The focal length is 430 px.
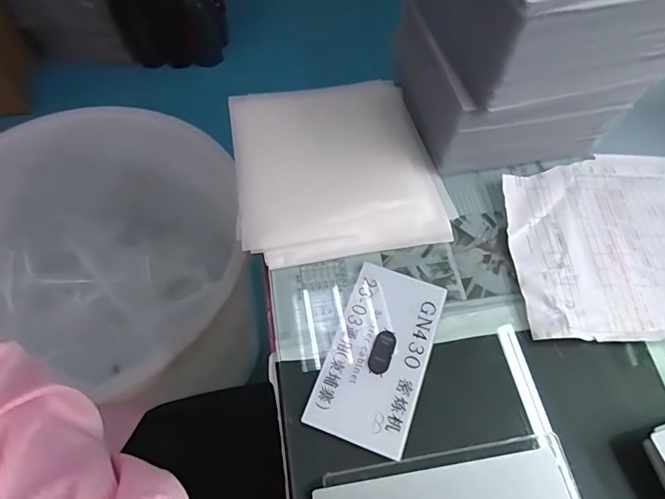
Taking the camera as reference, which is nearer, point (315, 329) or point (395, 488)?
point (395, 488)

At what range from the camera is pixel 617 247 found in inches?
16.46

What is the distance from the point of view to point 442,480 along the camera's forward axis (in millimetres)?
315

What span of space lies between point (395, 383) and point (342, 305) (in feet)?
0.262

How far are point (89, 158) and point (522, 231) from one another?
2.295 feet

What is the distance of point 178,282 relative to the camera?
0.874 metres

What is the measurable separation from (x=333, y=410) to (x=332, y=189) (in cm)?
22.1

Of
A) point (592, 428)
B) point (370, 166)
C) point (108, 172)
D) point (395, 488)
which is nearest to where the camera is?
point (395, 488)

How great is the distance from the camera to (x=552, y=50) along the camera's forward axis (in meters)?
0.326

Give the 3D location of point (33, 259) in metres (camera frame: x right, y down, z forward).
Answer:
(-0.522, 0.017, 0.776)

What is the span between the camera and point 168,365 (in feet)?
1.888

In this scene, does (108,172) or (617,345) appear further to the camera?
(108,172)

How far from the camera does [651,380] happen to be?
0.360 metres

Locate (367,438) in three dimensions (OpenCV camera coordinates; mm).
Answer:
(27, 145, 332)

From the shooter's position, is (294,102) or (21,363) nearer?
(21,363)

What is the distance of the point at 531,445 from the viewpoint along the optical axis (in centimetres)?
32.6

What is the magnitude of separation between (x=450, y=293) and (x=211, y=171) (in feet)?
1.863

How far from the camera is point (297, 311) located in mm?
387

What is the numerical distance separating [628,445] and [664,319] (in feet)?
0.395

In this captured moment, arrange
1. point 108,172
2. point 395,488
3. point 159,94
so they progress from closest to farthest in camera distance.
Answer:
point 395,488
point 108,172
point 159,94

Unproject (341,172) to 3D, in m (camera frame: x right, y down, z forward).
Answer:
(0.010, -0.082, 0.465)

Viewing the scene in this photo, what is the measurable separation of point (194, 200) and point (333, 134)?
450 millimetres

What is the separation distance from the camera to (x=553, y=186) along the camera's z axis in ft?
1.480
